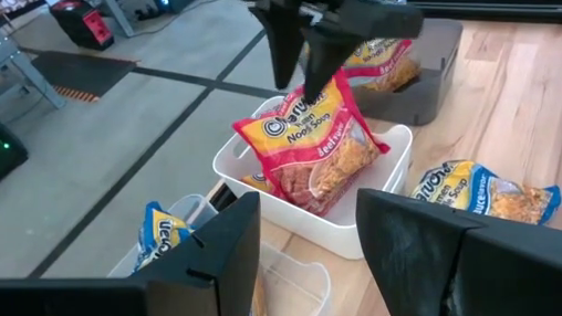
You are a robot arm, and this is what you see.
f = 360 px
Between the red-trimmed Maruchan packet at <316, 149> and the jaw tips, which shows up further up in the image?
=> the red-trimmed Maruchan packet at <316, 149>
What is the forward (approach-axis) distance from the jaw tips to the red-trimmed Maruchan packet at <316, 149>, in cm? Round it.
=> 26
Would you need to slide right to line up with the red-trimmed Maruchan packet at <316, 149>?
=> yep
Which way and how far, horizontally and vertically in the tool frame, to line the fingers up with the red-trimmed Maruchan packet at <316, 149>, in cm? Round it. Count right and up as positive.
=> (3, -8)
